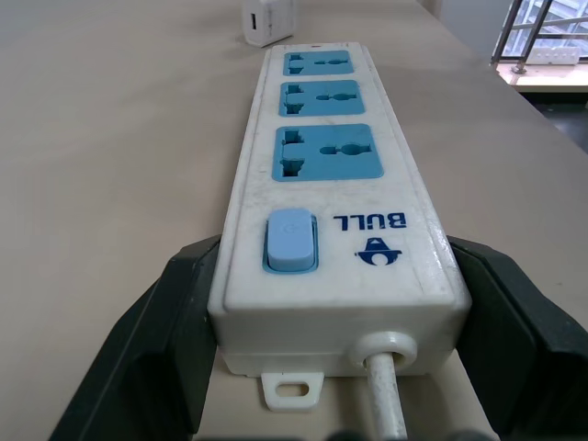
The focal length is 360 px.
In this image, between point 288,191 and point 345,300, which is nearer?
point 345,300

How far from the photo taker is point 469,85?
0.755ft

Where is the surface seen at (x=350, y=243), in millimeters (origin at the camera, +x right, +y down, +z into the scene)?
(13, 5, 87)

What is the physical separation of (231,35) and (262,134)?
22.0cm

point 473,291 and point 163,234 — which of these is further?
point 163,234

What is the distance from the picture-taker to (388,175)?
106 mm

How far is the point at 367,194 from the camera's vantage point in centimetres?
10.0

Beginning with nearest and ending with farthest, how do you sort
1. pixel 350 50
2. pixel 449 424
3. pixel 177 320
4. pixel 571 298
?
1. pixel 177 320
2. pixel 449 424
3. pixel 571 298
4. pixel 350 50

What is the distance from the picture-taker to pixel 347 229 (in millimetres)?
90

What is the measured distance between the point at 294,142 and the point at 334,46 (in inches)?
3.87

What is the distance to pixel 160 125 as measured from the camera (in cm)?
19.2

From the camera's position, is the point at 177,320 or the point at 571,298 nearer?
the point at 177,320

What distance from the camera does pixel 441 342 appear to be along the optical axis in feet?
0.269

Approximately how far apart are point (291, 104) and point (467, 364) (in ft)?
0.362

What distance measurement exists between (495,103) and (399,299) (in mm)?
190

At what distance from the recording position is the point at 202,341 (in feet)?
0.243

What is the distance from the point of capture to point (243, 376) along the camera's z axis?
0.094m

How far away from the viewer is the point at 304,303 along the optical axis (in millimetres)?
75

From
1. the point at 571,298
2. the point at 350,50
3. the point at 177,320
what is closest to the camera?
the point at 177,320

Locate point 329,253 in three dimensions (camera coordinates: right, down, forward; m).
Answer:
(0.008, 0.007, 0.085)

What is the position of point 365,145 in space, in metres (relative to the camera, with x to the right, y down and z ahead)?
(0.023, -0.025, 0.119)

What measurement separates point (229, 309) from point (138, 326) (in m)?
0.018

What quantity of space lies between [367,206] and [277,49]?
137 millimetres
